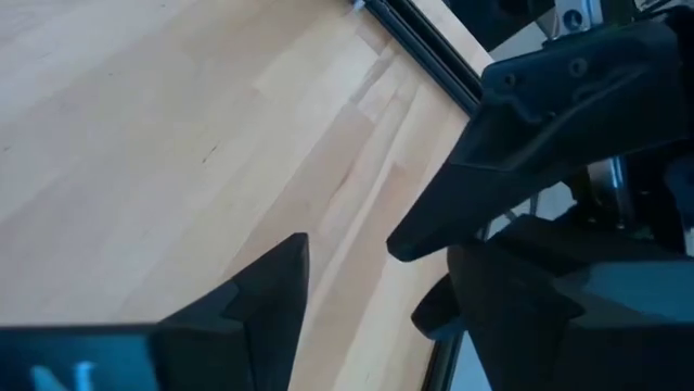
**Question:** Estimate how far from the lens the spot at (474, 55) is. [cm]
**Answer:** 64.3 cm.

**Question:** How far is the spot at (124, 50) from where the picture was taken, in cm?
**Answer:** 31.2 cm.

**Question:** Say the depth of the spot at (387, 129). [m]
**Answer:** 0.471 m.

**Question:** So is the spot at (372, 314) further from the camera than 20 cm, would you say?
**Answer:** Yes.

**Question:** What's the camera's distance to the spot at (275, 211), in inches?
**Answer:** 13.7 in.

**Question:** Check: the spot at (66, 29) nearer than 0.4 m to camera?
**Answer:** Yes.

